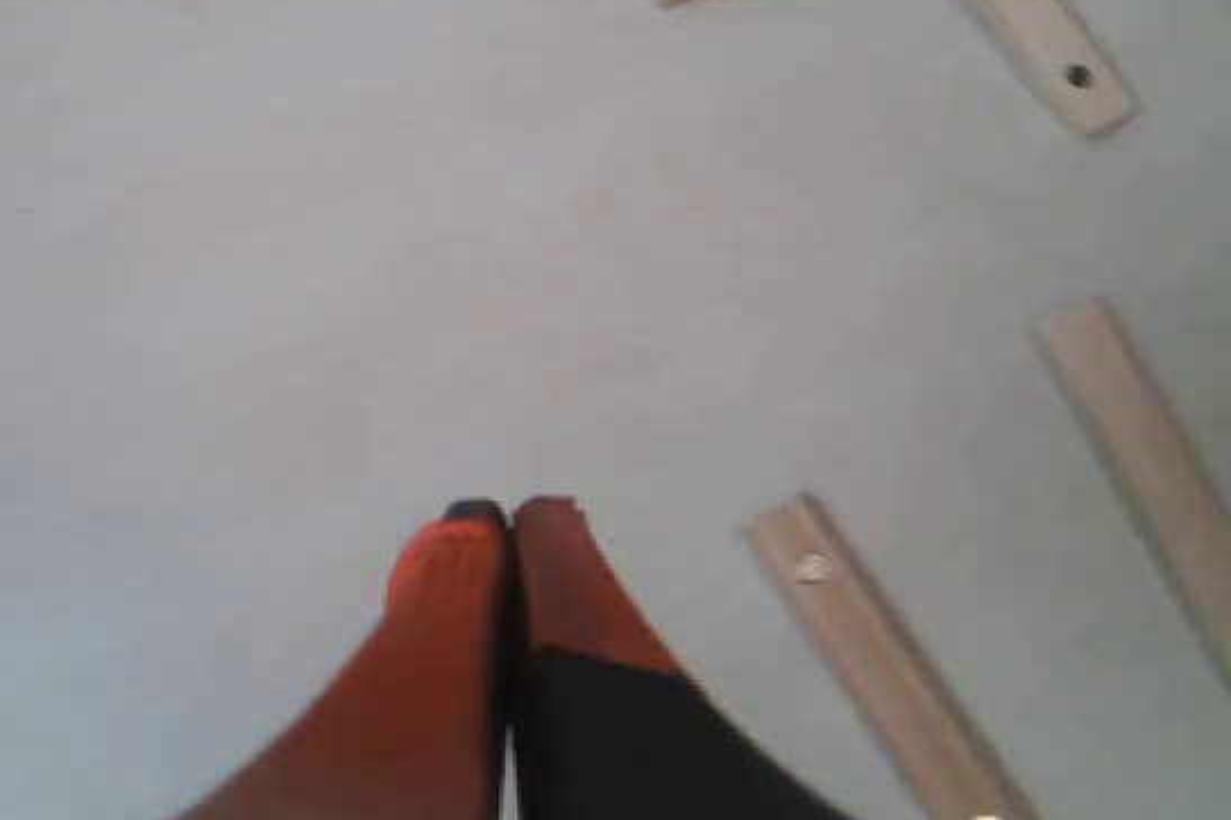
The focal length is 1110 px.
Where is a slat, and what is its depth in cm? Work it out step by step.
Pixel: (955, 775)
Edge pixels: (869, 719), (938, 675)
Span in pixels = √((938 − 869)² + (719 − 675)²) = 82 px
Actual span ≈ 2.2 cm
Distance = focal length × actual span / span in pixels = 1110 × 2.2 / 82 = 29.8 cm
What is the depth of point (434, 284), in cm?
33.2
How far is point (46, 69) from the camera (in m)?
0.358
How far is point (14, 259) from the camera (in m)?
0.337
